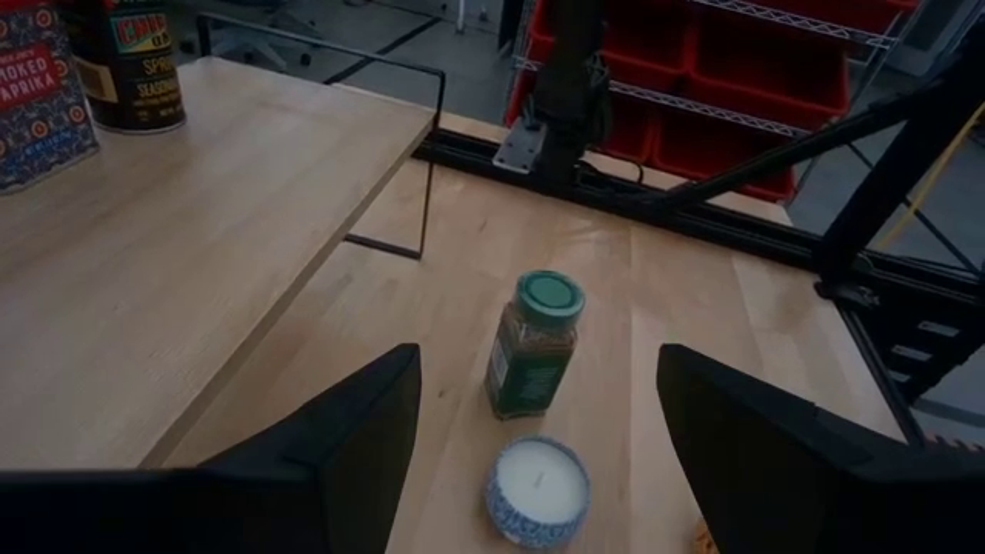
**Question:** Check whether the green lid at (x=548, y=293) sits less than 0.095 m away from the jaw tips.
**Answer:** No

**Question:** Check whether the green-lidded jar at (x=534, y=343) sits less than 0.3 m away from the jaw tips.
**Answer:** Yes

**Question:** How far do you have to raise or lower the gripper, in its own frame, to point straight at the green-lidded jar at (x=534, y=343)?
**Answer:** Down: 0.090 m

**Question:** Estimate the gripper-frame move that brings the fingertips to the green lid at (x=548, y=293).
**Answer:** Right: 0.022 m; down: 0.059 m; forward: 0.197 m

